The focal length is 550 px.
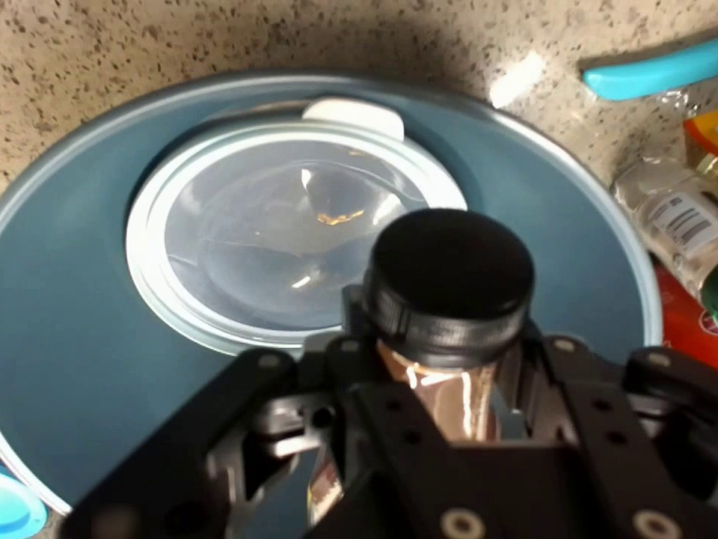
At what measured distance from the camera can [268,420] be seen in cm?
11.3

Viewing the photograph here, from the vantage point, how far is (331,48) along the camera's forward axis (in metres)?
0.28

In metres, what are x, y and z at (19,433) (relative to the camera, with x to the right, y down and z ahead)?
(-0.158, 0.076, 0.246)

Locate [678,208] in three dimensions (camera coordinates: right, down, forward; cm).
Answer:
(15.6, -3.0, 27.8)

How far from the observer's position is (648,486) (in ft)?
0.26

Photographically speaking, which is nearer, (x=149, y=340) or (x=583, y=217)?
(x=583, y=217)

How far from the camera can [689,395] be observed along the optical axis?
0.376 feet

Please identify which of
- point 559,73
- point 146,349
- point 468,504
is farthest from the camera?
point 146,349

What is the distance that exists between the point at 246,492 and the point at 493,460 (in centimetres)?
4.9

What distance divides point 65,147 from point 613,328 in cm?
21.5

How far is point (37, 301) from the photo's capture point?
249mm

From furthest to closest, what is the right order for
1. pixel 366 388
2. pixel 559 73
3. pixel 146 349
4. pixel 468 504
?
pixel 146 349 → pixel 559 73 → pixel 366 388 → pixel 468 504

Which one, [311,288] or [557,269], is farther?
[311,288]

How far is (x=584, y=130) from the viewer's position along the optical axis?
309 millimetres

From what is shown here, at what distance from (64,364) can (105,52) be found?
0.524ft

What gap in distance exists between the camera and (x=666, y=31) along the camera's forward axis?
28.3 centimetres

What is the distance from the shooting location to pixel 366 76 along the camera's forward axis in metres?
0.17

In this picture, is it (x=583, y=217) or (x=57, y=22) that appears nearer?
(x=583, y=217)

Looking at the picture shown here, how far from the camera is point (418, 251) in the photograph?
0.14 meters

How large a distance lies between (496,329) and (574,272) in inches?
4.76

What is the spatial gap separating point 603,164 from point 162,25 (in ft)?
0.82

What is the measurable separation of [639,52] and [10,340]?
337 mm

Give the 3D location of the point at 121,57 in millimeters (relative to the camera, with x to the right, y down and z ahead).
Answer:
(-121, -108, 273)
